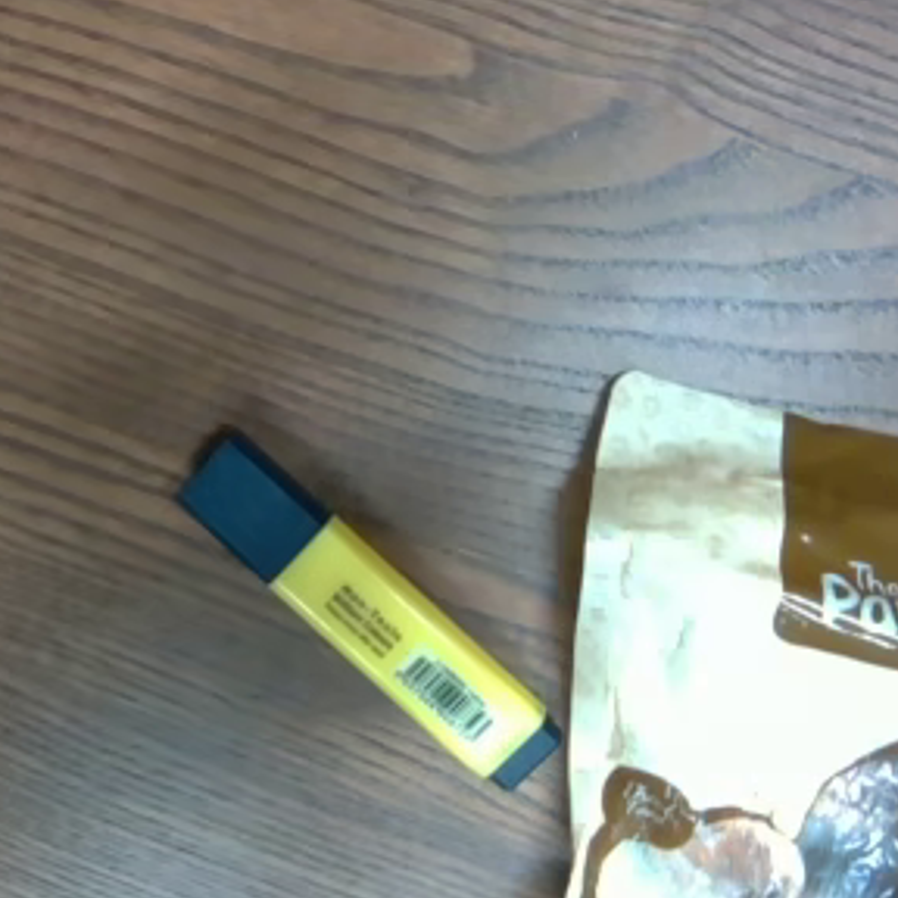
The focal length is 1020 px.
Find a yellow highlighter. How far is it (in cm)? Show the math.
Position in the image: (251, 503)
Opposite edges: (204, 462), (535, 762)
Size in the image = √((535 − 204)² + (762 − 462)²) = 447 px
True size ≈ 11.3 cm
Depth = focal length × true size ÷ size in the image = 1020 × 11.3 ÷ 447 = 25.8 cm
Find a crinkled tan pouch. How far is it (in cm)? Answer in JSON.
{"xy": [865, 597], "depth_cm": 22.7}
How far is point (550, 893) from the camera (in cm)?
27.7
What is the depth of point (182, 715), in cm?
27.9
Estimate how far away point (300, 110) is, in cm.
25.5
